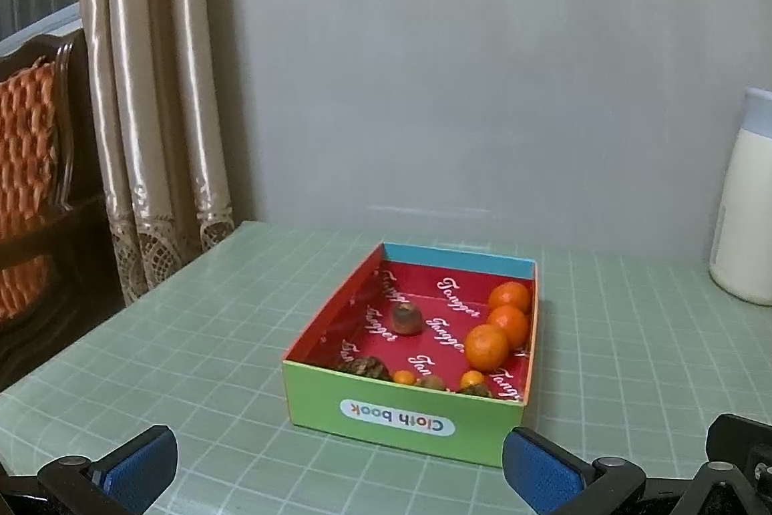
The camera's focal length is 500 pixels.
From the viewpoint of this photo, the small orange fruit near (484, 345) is 40.0 cm away.
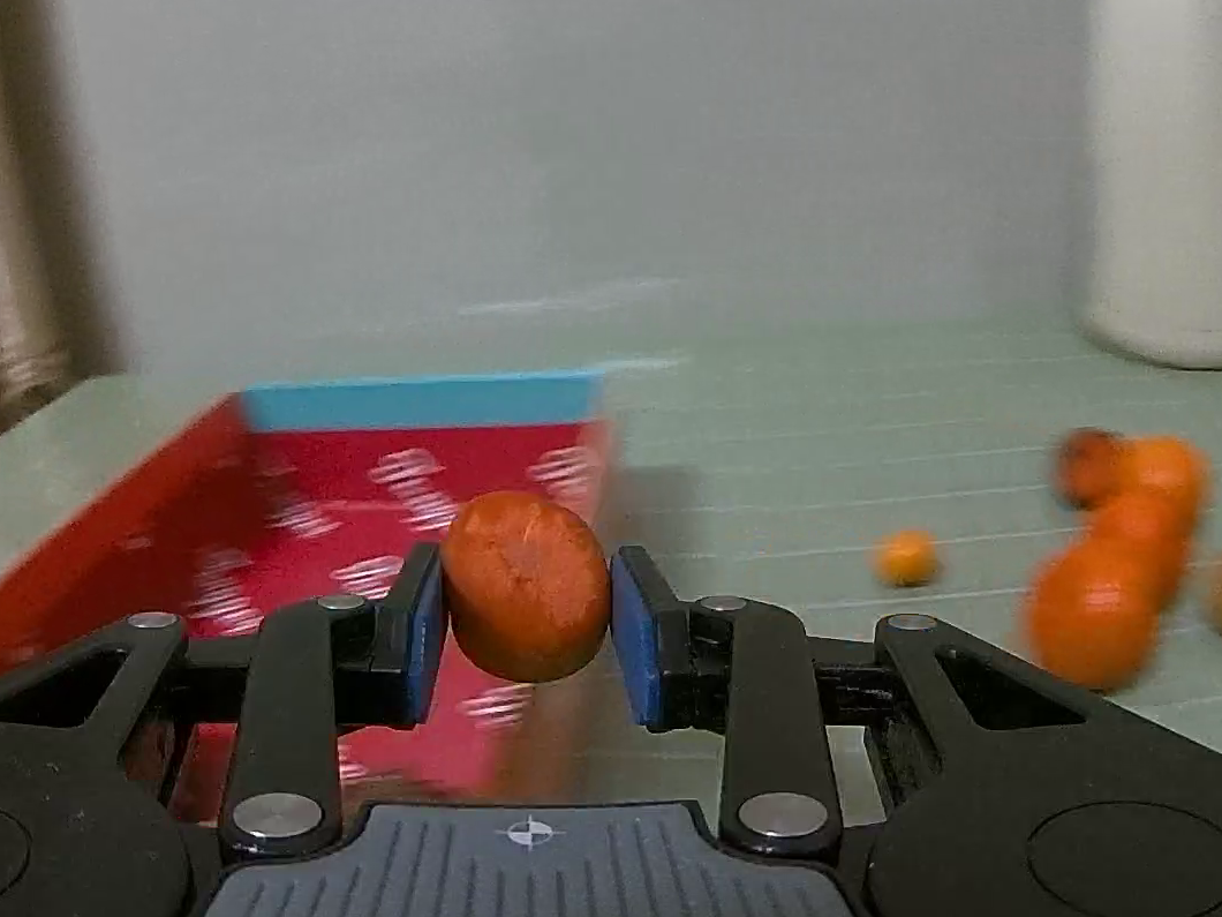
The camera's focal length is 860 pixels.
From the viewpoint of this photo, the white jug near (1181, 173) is 33.4 cm away.
